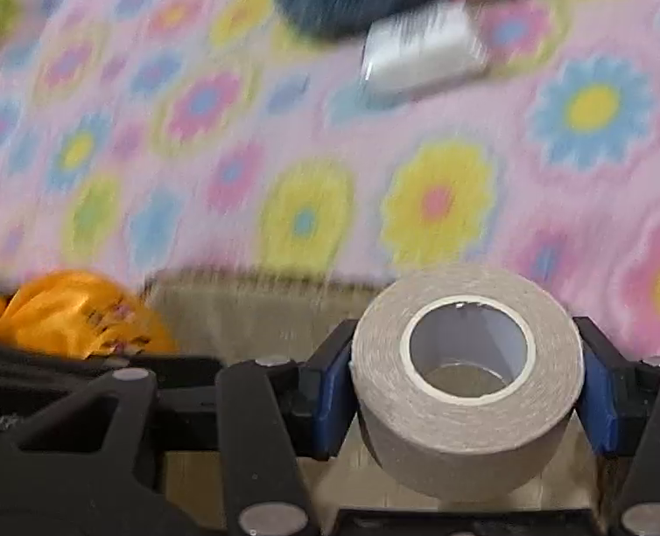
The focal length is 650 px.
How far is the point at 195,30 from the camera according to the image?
0.443m

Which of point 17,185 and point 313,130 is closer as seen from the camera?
point 313,130

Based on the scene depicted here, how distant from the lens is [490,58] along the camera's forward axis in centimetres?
32.0

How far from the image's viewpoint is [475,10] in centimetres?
34.8

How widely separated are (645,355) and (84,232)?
31.7 cm

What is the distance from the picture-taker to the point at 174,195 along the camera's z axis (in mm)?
360

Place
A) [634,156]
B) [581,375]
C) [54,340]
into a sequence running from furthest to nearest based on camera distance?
[634,156] > [54,340] > [581,375]

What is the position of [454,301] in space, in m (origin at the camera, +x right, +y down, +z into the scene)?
(0.024, 0.007, 0.126)

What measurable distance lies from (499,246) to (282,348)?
0.118 meters

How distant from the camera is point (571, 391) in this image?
4.33 inches

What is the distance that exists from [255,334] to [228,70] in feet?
0.583

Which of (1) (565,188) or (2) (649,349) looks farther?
(1) (565,188)

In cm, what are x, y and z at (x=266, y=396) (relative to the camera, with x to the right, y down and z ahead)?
(-0.9, 1.8, 9.1)

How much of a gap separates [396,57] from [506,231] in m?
0.107

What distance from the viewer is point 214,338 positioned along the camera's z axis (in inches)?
13.33

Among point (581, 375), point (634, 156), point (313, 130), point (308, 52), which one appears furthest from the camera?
point (308, 52)

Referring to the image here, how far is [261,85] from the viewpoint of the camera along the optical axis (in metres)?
0.384

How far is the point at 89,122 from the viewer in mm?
430

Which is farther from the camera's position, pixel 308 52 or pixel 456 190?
pixel 308 52

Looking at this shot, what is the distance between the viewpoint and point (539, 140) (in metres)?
0.277

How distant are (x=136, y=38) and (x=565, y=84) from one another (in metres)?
0.327

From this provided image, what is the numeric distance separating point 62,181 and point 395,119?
0.238m

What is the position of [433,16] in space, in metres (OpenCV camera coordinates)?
(0.051, -0.130, 0.317)
